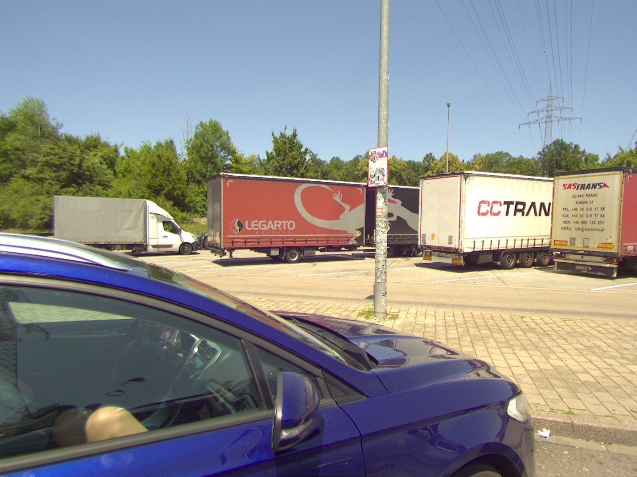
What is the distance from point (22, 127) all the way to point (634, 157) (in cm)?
5917

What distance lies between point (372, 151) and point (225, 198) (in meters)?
12.0

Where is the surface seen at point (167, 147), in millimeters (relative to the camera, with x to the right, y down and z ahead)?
(-16439, -9543, 43252)

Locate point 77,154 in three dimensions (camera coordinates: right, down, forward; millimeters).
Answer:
(-22954, -7713, 38104)

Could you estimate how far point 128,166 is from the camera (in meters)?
42.3

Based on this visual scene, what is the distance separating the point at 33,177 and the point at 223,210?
3816 cm

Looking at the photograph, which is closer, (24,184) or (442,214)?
(442,214)

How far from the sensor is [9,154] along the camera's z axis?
43.1 meters

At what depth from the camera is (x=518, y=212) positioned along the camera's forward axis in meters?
17.4

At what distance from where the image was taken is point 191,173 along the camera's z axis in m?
46.3

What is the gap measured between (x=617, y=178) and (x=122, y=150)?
46070 mm

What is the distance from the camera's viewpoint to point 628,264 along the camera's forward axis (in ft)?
49.2

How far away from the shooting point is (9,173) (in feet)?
141

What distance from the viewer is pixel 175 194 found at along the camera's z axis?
37.7 meters

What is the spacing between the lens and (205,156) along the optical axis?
43112mm

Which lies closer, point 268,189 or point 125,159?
point 268,189

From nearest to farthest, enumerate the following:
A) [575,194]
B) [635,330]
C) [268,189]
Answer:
[635,330] → [575,194] → [268,189]

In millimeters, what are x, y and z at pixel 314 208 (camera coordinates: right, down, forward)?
(-201, -1441, 19670)

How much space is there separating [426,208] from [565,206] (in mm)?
5428

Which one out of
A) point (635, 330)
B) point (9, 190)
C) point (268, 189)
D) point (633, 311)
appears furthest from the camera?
point (9, 190)

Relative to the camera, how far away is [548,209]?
1578 cm

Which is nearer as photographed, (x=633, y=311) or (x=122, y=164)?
(x=633, y=311)

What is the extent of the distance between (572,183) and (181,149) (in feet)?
135
